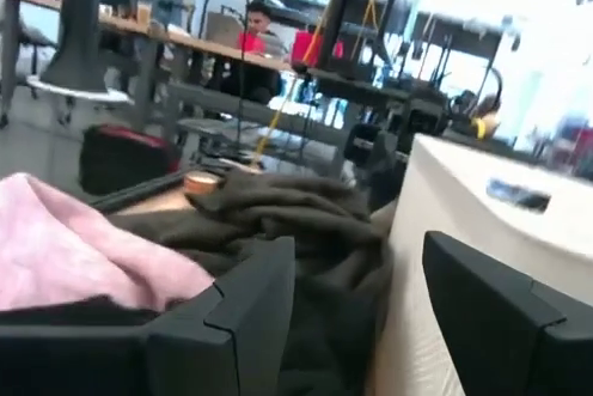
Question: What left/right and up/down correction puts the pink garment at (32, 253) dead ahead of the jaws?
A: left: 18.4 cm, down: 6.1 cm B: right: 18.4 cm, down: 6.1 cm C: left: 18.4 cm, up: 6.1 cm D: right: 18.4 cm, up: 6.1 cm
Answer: A: left: 18.4 cm, down: 6.1 cm

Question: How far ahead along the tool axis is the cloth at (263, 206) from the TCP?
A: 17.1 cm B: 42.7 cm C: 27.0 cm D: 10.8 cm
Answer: C: 27.0 cm

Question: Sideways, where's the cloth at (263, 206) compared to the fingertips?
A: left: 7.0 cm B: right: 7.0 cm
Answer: A: left: 7.0 cm

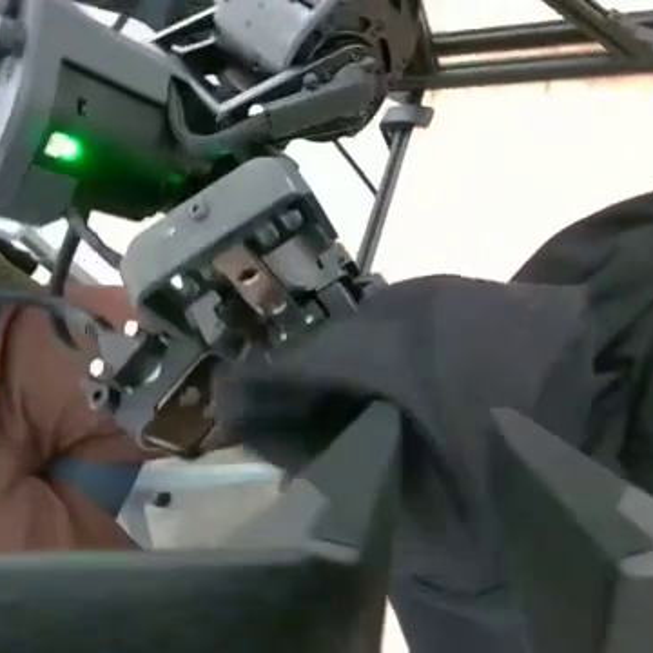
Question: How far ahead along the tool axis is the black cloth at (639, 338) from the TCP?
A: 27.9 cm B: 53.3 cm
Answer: A: 27.9 cm

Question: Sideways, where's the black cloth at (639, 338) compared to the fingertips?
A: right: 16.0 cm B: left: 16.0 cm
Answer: A: right: 16.0 cm

